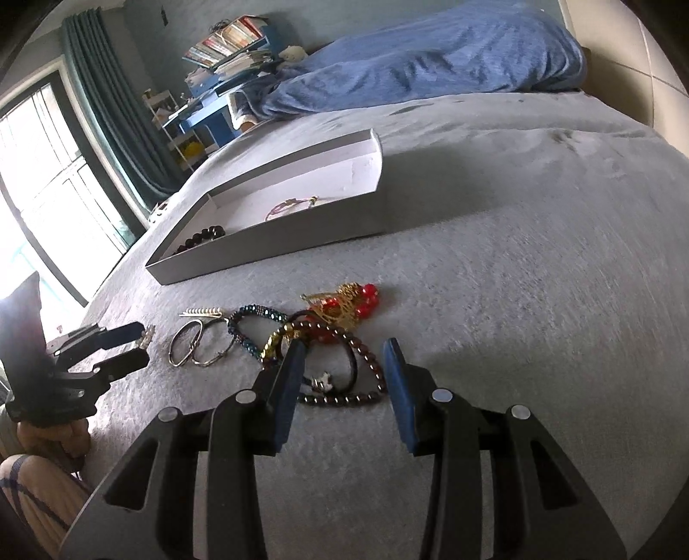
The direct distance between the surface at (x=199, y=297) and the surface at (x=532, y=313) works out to 0.271 meters.
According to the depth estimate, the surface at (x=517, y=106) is 0.379 meters from the camera.
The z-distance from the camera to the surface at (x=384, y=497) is 0.083 meters.
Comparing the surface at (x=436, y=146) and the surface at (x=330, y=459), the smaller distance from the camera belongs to the surface at (x=330, y=459).
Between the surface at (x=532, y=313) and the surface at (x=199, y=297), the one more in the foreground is the surface at (x=532, y=313).
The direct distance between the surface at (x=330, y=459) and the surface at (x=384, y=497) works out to 0.031 meters.
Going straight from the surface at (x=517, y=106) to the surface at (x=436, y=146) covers 0.327 meters.
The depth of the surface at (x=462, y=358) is 0.117 meters.
